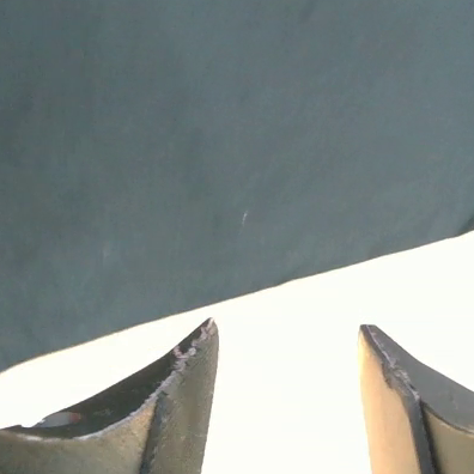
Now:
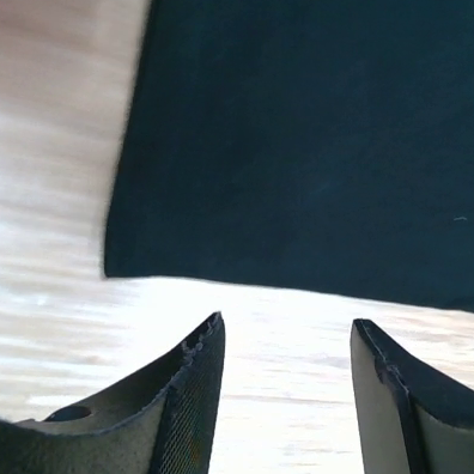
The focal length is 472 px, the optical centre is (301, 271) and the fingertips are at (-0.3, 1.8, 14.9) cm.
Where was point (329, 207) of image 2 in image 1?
[123, 260]
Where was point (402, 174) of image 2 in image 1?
[168, 210]
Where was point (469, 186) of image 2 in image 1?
[234, 190]
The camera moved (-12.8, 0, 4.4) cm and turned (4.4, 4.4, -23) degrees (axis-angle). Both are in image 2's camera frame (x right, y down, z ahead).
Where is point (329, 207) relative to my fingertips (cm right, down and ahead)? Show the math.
In image 1: (123, 260)
Lens distortion: small
With the camera's turn undone = (123, 260) rotated by (-4.4, -4.4, 23) degrees = (94, 218)
Parallax in x = 94 - 329 = -235 px
Pixels from centre = 94 - 301 = -207 px
Depth = (focal length * move right - pixels from centre * move ahead) / parallax = (472 * (-12.8) - (-207) * 4.4) / (-235) = (-6041.6 - (-910.8)) / (-235) = -5130.8 / (-235) = 21.8 cm
Right of the camera = (x - centre x) * depth / focal length = (329 - 301) * 21.8 / 472 = 1.3 cm
Down from the camera = (y - centre y) * depth / focal length = (207 - 271) * 21.8 / 472 = -3.0 cm
Offset = (right, down, depth) - fingertips = (1.3, -3.0, 21.8) - (-0.3, 1.8, 14.9) = (1.6, -4.8, 6.9) cm
Is that point where the fingertips would close? no
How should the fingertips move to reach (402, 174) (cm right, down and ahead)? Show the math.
In image 1: (168, 210)
Lens distortion: small
With the camera's turn undone = (168, 210) rotated by (-4.4, -4.4, 23) degrees = (159, 190)
Parallax in x = 159 - 402 = -243 px
Pixels from centre = 159 - 301 = -142 px
Depth = (focal length * move right - pixels from centre * move ahead) / parallax = (472 * (-12.8) - (-142) * 4.4) / (-243) = (-6041.6 - (-624.8)) / (-243) = -5416.8 / (-243) = 22.3 cm
Right of the camera = (x - centre x) * depth / focal length = (402 - 301) * 22.3 / 472 = 4.8 cm
Down from the camera = (y - centre y) * depth / focal length = (174 - 271) * 22.3 / 472 = -4.6 cm
Offset = (right, down, depth) - fingertips = (4.8, -4.6, 22.3) - (-0.3, 1.8, 14.9) = (5.1, -6.4, 7.4) cm
Is that point where the fingertips would close? no
